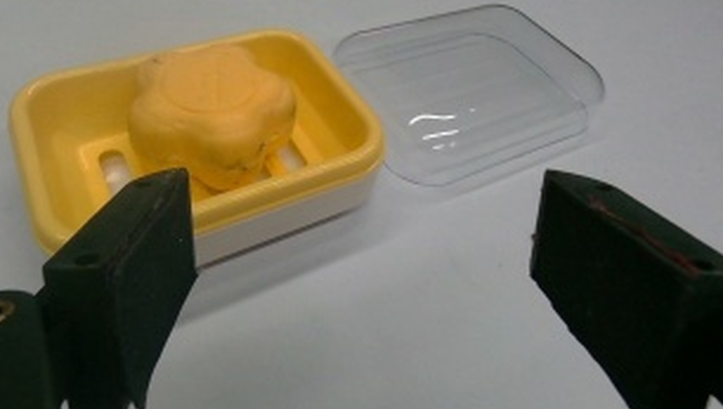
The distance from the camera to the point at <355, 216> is 22cm.
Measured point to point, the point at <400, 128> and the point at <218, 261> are 11cm apart.
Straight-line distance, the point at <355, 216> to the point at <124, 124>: 11cm.
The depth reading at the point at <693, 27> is 38cm.
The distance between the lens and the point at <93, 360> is 7cm.
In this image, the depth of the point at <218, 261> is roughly 19cm.
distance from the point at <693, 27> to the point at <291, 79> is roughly 31cm
